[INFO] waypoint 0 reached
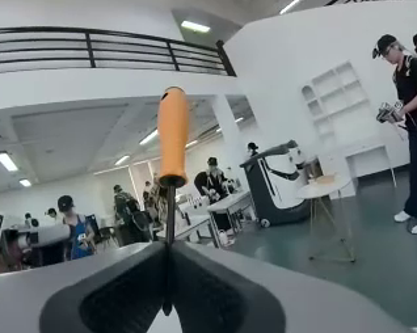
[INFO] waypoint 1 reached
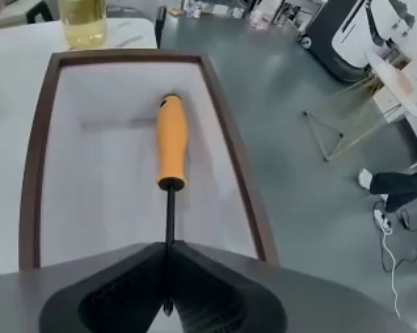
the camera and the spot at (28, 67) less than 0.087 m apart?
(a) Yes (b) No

b

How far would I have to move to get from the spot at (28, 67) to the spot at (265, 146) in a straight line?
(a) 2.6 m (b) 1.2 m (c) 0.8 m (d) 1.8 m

b

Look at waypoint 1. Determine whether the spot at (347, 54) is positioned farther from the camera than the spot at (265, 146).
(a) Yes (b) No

a

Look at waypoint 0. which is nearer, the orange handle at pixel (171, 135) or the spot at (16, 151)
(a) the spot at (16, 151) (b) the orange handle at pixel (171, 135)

b

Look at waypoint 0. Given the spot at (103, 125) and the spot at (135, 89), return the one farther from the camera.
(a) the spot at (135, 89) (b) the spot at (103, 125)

b

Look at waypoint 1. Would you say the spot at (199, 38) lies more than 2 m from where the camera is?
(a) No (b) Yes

a

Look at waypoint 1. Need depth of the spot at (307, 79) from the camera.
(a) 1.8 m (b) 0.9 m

a

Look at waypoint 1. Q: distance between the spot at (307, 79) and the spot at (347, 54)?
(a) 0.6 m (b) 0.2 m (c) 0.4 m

a

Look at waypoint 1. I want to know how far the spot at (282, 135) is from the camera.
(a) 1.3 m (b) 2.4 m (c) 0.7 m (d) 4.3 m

a

